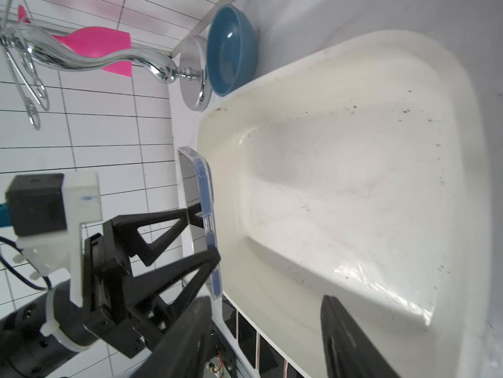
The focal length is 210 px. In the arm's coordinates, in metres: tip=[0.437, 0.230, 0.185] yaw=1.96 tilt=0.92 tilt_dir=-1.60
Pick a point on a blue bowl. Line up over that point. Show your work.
Blue bowl: at (232, 46)
Where the gripper would land: (404, 229)
Offset right in the picture ≈ -0.273 m
Offset up in the picture ≈ 0.232 m
Picture right, in the arm's axes = (cos(yaw), sin(yaw)) = (cos(1.96), sin(1.96)) = (-0.379, 0.925)
Picture up, in the arm's axes = (-sin(yaw), cos(yaw)) = (-0.925, -0.379)
Move = offset right × picture right + offset up × picture up = -0.273 × (-0.379, 0.925) + 0.232 × (-0.925, -0.379) = (-0.111, -0.340) m
New position = tip + move = (0.437, 0.230) + (-0.111, -0.340) = (0.326, -0.110) m
Length of the move = √((-0.111)² + (-0.340)²) = 0.358 m
Lined up to begin with (within 0.02 m)? 0.358 ≥ 0.02, so no
